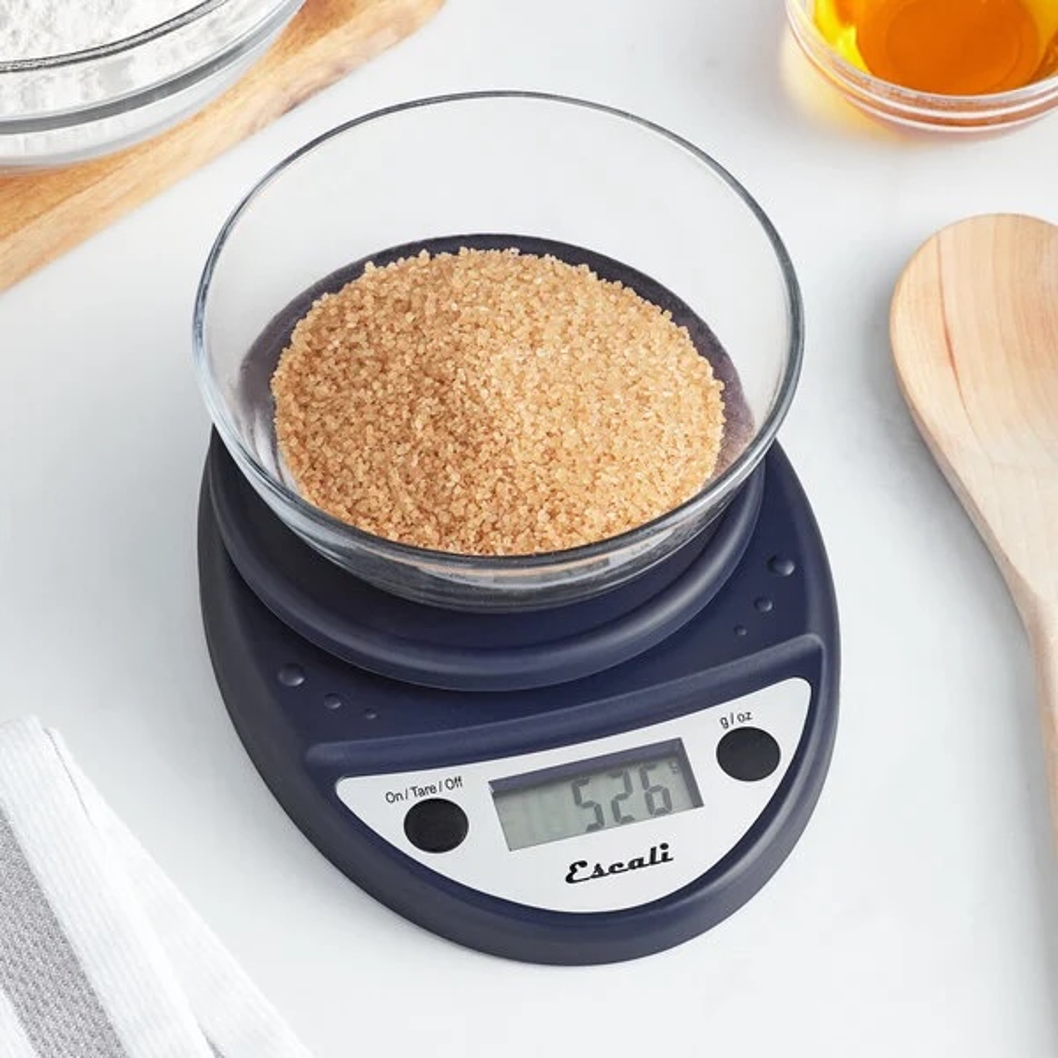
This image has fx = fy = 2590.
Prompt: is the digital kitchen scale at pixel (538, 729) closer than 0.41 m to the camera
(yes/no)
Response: no

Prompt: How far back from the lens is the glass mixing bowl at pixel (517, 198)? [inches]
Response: 27.0 in

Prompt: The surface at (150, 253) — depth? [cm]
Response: 70.4 cm

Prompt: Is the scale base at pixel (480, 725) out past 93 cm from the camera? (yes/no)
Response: no

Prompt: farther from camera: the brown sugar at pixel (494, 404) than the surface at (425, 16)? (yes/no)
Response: no

